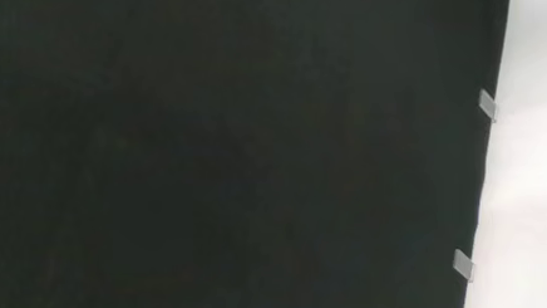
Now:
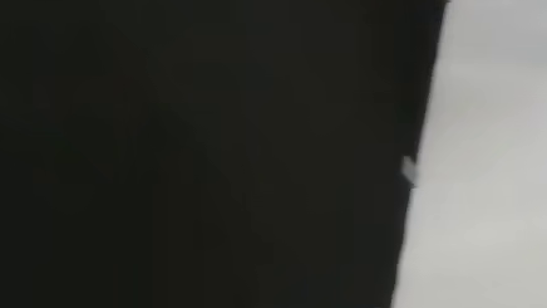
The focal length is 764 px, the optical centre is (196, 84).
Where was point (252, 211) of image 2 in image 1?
[321, 153]
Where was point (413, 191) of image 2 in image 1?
[493, 126]
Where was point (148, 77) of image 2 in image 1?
[202, 16]
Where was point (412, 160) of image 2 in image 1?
[490, 93]
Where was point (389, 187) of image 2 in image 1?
[467, 124]
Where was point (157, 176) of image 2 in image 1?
[218, 120]
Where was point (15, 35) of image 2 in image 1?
out of view
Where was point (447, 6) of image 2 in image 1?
out of view
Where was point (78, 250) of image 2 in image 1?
[139, 199]
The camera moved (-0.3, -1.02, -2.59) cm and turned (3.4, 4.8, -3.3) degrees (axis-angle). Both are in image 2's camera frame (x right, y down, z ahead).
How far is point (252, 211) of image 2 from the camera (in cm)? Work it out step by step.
In image 1: (321, 153)
Lens distortion: small
Corrected for the turn = (321, 153) rotated by (-3.4, -4.8, 3.3) degrees = (251, 203)
Shift in y = 203 − 211 = -8 px, too small to triangulate
Depth by eye ≈ 58.0 cm
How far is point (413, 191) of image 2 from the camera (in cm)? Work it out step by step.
In image 1: (493, 126)
Lens distortion: small
Corrected for the turn = (493, 126) rotated by (-3.4, -4.8, 3.3) degrees = (419, 185)
Shift in x = 419 − 413 = 6 px, too small to triangulate
Depth by eye ≈ 84.0 cm
